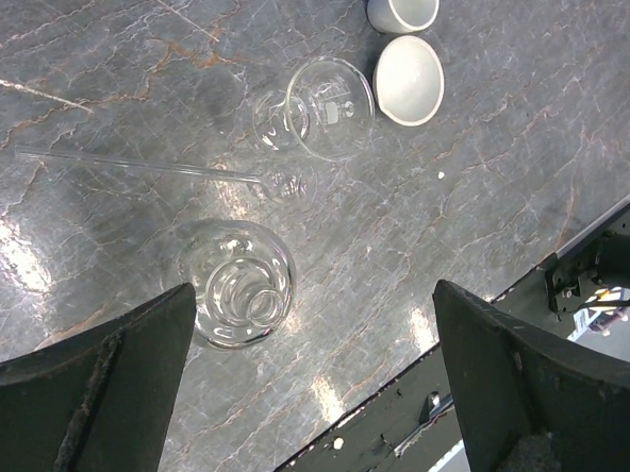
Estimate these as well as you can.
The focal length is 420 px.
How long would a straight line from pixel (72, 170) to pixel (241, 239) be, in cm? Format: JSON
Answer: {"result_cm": 10.9}
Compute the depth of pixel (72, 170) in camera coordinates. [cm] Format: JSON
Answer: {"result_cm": 23.7}
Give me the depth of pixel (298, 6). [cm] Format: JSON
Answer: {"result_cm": 28.8}
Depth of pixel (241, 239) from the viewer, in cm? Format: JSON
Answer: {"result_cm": 28.9}
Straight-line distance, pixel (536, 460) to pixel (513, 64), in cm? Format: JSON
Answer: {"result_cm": 41.0}
